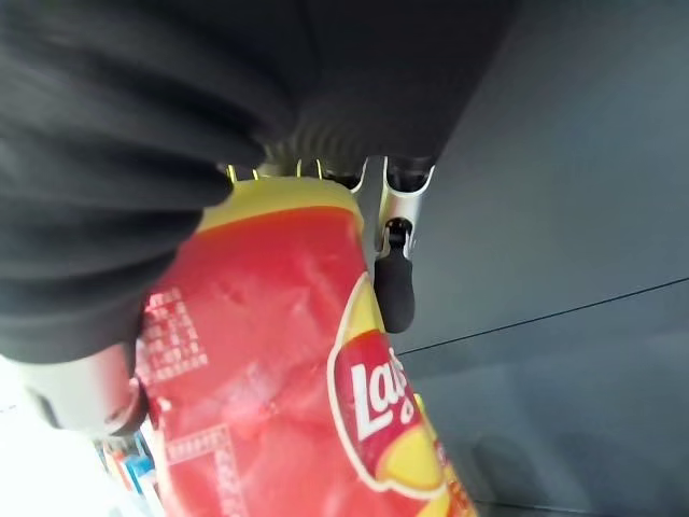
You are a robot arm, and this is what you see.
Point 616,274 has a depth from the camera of 30.1 centimeters.
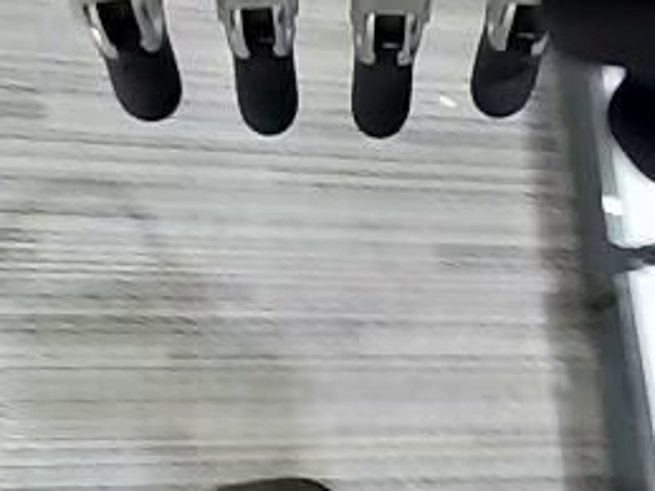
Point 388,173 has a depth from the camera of 67.5 centimeters.
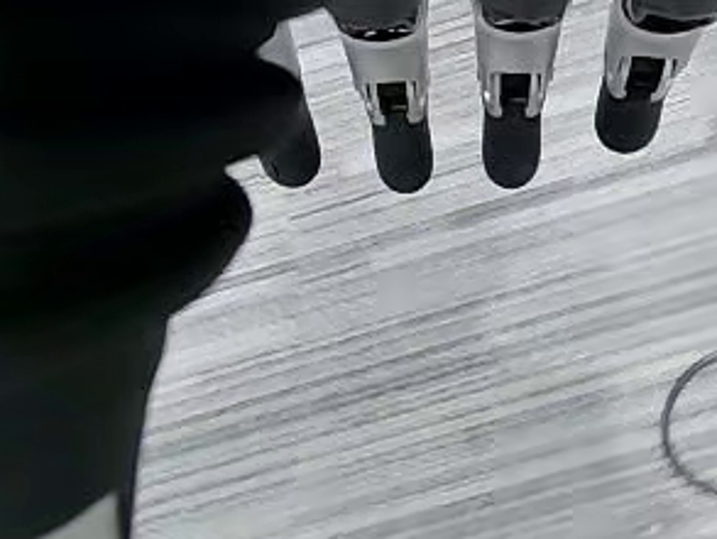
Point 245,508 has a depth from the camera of 67.6 centimeters.
